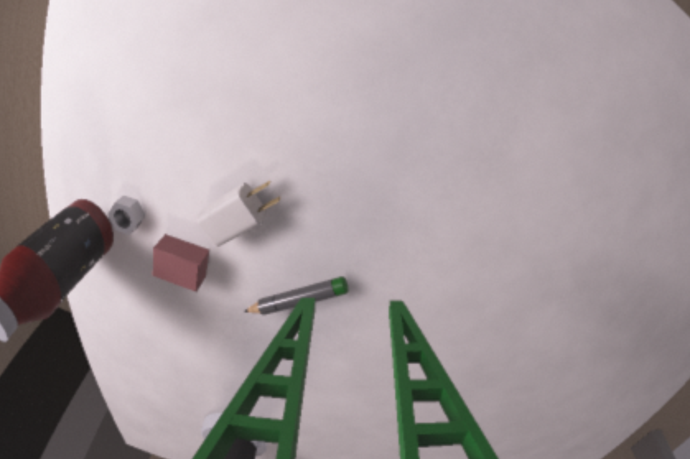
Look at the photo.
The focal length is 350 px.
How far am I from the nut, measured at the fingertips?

22.9 centimetres.

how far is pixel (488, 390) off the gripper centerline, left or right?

Right: 14.5 centimetres.

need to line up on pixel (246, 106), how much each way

Left: 7.0 centimetres, then up: 4.9 centimetres.

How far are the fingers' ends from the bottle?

21.9 centimetres.

